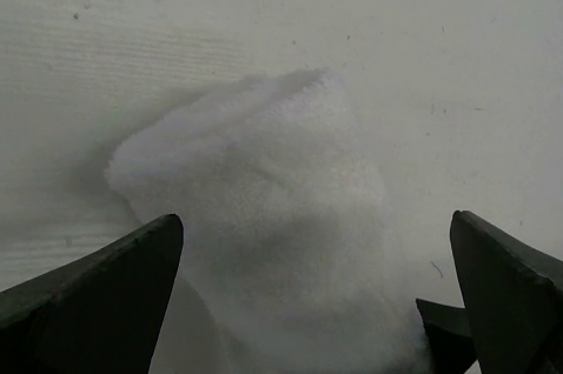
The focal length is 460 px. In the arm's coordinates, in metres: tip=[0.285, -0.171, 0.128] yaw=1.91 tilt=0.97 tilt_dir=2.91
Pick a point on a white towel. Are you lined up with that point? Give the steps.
White towel: pixel (293, 259)
Spot straight below the gripper: (249, 196)
Gap right in the image ≈ 0.017 m
Gap up in the image ≈ -0.027 m
Image right, in the arm's axes = (cos(yaw), sin(yaw)) = (cos(1.91), sin(1.91)) = (-0.333, 0.943)
Image up, in the arm's axes = (-sin(yaw), cos(yaw)) = (-0.943, -0.333)
Move = gap right × image right + gap up × image up = 0.017 × (-0.333, 0.943) + (-0.027) × (-0.943, -0.333) = (0.020, 0.025) m
Target = tip + move = (0.285, -0.171) + (0.020, 0.025) = (0.305, -0.146) m
Distance to move = √(0.020² + 0.025²) = 0.032 m
Lined up (within 0.02 m)? 0.032 ≥ 0.02, so no
